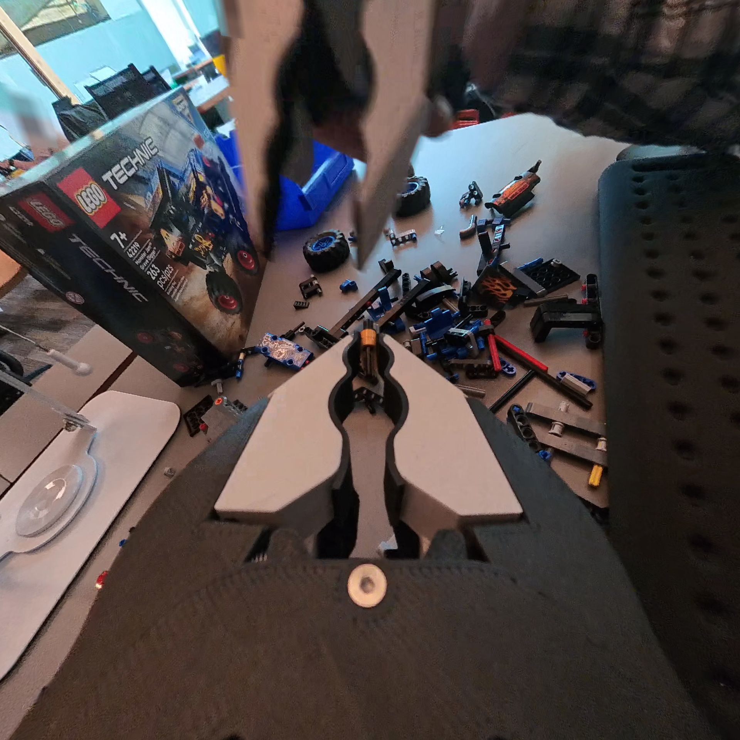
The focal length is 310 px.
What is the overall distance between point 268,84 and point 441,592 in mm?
168

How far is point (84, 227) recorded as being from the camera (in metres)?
0.204

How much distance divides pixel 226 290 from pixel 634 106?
378mm

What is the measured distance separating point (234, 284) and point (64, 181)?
6.37 inches

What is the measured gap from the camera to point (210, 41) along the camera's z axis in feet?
8.694

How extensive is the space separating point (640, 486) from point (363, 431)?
16.0 cm

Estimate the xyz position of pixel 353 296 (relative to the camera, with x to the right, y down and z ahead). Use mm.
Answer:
(-18, -80, 338)

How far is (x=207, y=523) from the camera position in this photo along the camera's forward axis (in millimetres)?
62

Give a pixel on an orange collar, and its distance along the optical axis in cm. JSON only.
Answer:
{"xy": [368, 339], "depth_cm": 13.6}

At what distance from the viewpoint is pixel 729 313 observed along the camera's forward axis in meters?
0.182

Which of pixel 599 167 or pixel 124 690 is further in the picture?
pixel 599 167

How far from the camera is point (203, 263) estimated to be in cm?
30.5

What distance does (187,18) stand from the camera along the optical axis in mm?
4723

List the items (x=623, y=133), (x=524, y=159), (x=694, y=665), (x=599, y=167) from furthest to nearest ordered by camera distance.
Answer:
1. (x=524, y=159)
2. (x=599, y=167)
3. (x=623, y=133)
4. (x=694, y=665)

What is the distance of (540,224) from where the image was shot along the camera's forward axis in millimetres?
312

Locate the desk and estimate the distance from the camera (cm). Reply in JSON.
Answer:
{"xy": [500, 160], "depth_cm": 41.3}

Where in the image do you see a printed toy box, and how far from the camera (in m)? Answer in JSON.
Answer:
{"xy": [132, 248], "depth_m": 0.232}

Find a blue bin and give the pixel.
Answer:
(316, 188)

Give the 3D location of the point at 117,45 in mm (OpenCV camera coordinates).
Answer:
(-3746, -4814, 4603)

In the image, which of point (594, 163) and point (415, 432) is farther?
point (594, 163)

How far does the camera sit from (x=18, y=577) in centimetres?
25.0
